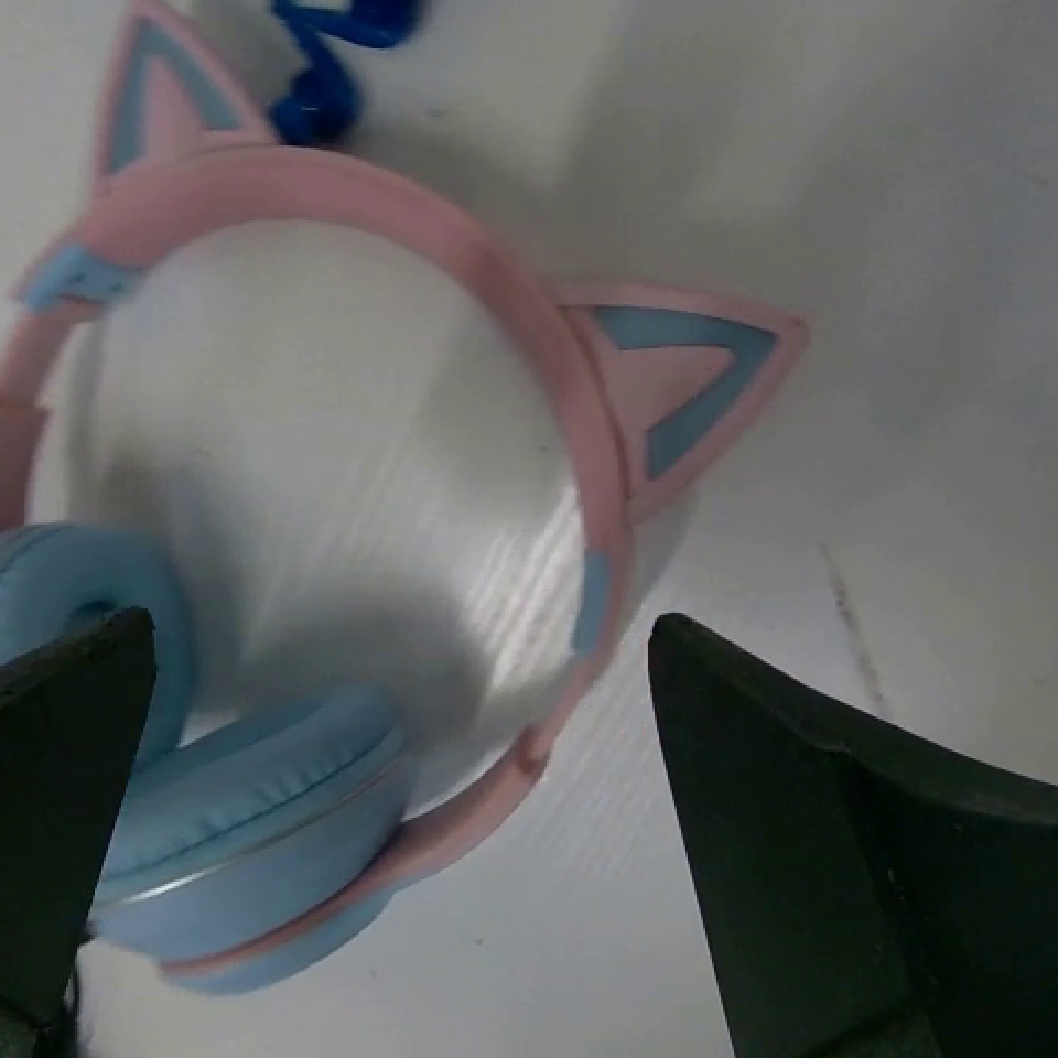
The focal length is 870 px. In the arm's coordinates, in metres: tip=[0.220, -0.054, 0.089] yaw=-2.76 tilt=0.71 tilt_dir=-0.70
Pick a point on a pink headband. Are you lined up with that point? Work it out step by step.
Pink headband: pixel (649, 402)
Spot straight below the gripper: (529, 522)
Error right in the image ~ 0.031 m
Error up in the image ~ 0.035 m
Image right, in the arm's axes = (cos(yaw), sin(yaw)) = (cos(-2.76), sin(-2.76)) = (-0.928, -0.372)
Image up, in the arm's axes = (-sin(yaw), cos(yaw)) = (0.372, -0.928)
Move = error right * image right + error up * image up = 0.031 * (-0.928, -0.372) + 0.035 * (0.372, -0.928) = (-0.016, -0.044) m
New position = tip + move = (0.220, -0.054) + (-0.016, -0.044) = (0.204, -0.098) m
Distance to move = sqrt((-0.016)**2 + (-0.044)**2) = 0.047 m
Lined up (within 0.02 m)? 0.047 >= 0.02, so no
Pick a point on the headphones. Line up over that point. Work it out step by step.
Headphones: pixel (263, 843)
Spot straight below the gripper: (529, 522)
Error right in the image ~ -0.039 m
Error up in the image ~ -0.061 m
Image right, in the arm's axes = (cos(yaw), sin(yaw)) = (cos(-2.76), sin(-2.76)) = (-0.928, -0.372)
Image up, in the arm's axes = (-sin(yaw), cos(yaw)) = (0.372, -0.928)
Move = error right * image right + error up * image up = -0.039 * (-0.928, -0.372) + (-0.061) * (0.372, -0.928) = (0.014, 0.071) m
New position = tip + move = (0.220, -0.054) + (0.014, 0.071) = (0.234, 0.017) m
Distance to move = sqrt(0.014**2 + 0.071**2) = 0.072 m
Already lined up (within 0.02 m)? 0.072 >= 0.02, so no
